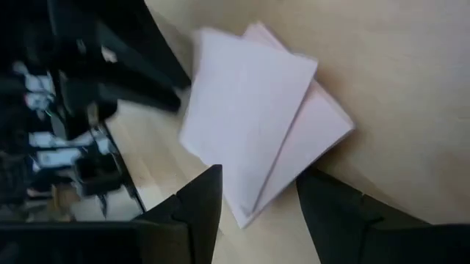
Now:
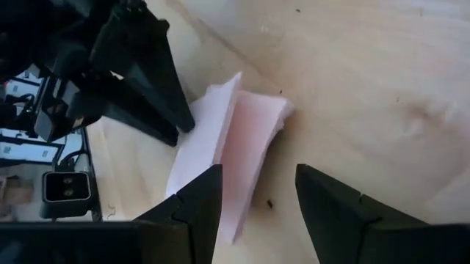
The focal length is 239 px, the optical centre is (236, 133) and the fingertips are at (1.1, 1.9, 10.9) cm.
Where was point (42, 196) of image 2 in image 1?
[77, 180]
